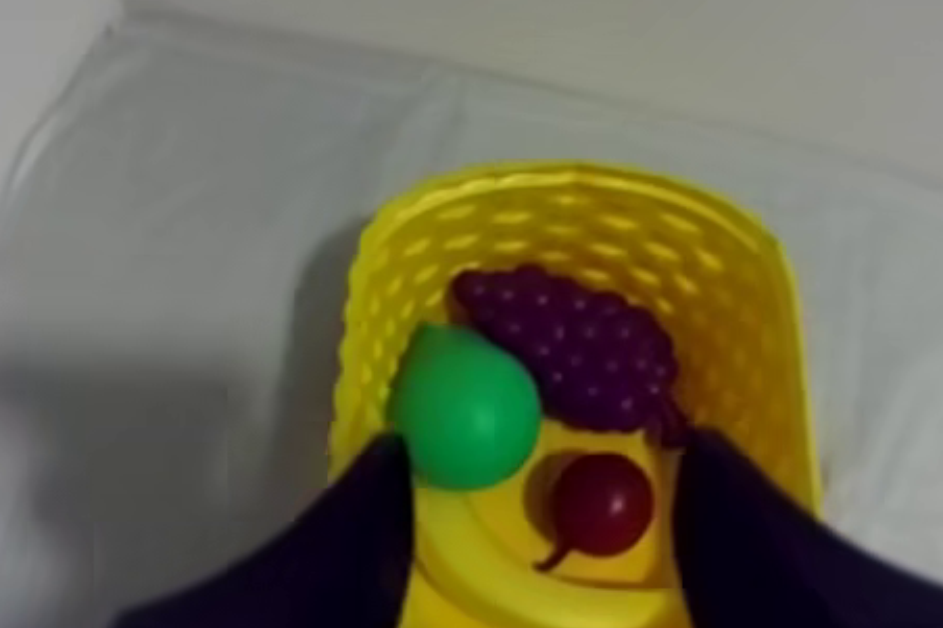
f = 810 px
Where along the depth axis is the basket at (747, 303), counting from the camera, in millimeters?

roughly 378 millimeters

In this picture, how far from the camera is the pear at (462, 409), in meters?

roughly 0.350 meters

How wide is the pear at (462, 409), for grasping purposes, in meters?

roughly 0.069 meters

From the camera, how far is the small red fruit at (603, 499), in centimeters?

roughly 36.5 centimeters

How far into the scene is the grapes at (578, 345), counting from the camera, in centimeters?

roughly 39.3 centimeters

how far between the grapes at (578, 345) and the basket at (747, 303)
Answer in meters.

roughly 0.085 meters

